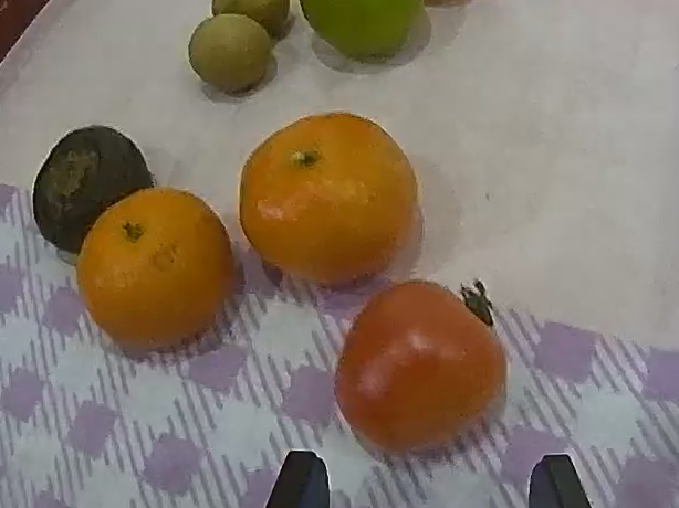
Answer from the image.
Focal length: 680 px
Suppose the image were accidentally flipped horizontally. Would the green fruit at 228,48 then show up to the left or right of the dark brown round fruit at 92,167?
Answer: left
In the camera's view, should the gripper head right or left to get from the dark brown round fruit at 92,167 to the green fruit at 228,48?
Answer: right
Starting a slow upward pan at the bottom of the picture, which would a viewer see before the other: the green fruit at 228,48 or the dark brown round fruit at 92,167?
Answer: the dark brown round fruit
